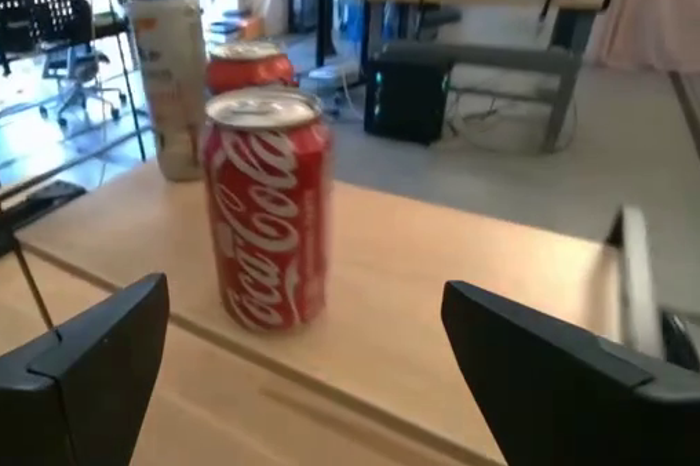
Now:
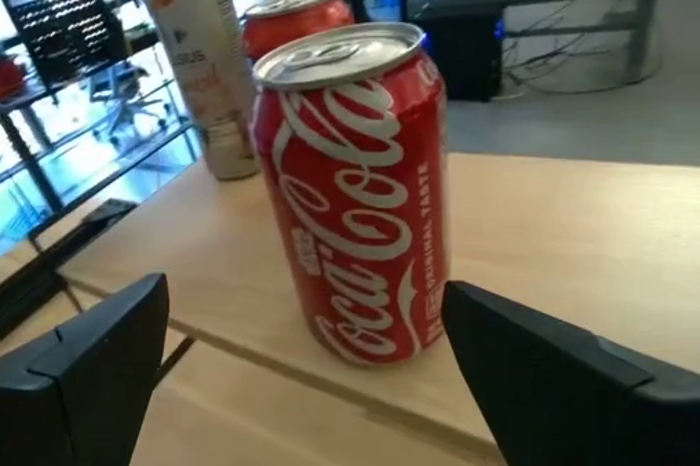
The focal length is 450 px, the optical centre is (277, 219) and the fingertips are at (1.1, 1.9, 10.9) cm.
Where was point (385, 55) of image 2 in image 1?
[292, 116]
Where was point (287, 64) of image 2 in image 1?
[230, 108]
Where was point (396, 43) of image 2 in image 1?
[304, 106]
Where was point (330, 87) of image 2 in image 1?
[254, 132]
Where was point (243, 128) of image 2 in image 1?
[194, 141]
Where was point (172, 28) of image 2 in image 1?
[149, 49]
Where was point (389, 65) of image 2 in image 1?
[293, 124]
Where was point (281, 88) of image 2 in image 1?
[223, 126]
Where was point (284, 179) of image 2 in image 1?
[218, 187]
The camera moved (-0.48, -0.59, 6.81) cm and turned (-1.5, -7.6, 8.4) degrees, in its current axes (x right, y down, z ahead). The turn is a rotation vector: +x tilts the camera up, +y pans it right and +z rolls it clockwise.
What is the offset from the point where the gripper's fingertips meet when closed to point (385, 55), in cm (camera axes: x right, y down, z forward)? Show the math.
Same point in image 1: (292, 116)
Lens distortion: small
Without the rotation = (292, 116) rotated by (1.5, 7.6, -8.4) degrees = (336, 97)
Disparity in x = 336 - 385 = -49 px
Pixels from centre = 336 - 277 = 59 px
Depth = (focal length · move right - pixels from centre · move ahead) / disparity = (450 · (-0.48) - 59 · 6.81) / (-49) = (-216 - 401.79) / (-49) = -617.79 / (-49) = 12.6 cm
Right of the camera = (x - centre x) · depth / focal length = (385 - 277) · 12.6 / 450 = 3.0 cm
Down from the camera = (y - centre y) · depth / focal length = (55 - 219) · 12.6 / 450 = -4.6 cm
From the fingertips = (right, down, depth) - fingertips = (3.0, -4.6, 12.6) - (1.1, 1.9, 10.9) = (1.9, -6.5, 1.7) cm
Is that point where the fingertips would close? no
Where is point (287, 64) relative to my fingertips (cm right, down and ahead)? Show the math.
Same point in image 1: (230, 108)
Lens distortion: small
Without the rotation = (230, 108) rotated by (1.5, 7.6, -8.4) degrees = (273, 100)
Disparity in y = 100 - 64 = 36 px
Pixels from centre = 100 - 219 = -119 px
Depth = (focal length · move down - pixels from centre · move ahead) / disparity = (450 · (-0.59) - (-119) · 6.81) / 36 = (-265.5 - (-810.39)) / 36 = 544.89 / 36 = 15.1 cm
Right of the camera = (x - centre x) · depth / focal length = (287 - 277) · 15.1 / 450 = 0.3 cm
Down from the camera = (y - centre y) · depth / focal length = (64 - 219) · 15.1 / 450 = -5.2 cm
From the fingertips = (right, down, depth) - fingertips = (0.3, -5.2, 15.1) - (1.1, 1.9, 10.9) = (-0.8, -7.1, 4.2) cm
Is that point where the fingertips would close? no
